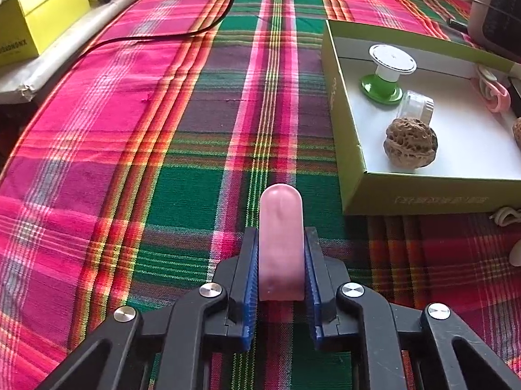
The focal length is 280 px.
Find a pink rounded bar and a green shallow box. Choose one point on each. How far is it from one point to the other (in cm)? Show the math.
Pink rounded bar: pixel (280, 203), depth ≈ 11.3 cm
Green shallow box: pixel (461, 184), depth ≈ 10.9 cm
Gap in the image plane ≈ 8.2 cm
Depth gap = 11.3 − 10.9 = 0.4 cm
Distance = √(gap in the image plane² + depth gap²) = √(8.2² + 0.4²) = 8.2 cm
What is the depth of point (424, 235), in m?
0.131
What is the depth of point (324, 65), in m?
0.194
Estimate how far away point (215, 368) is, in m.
0.092
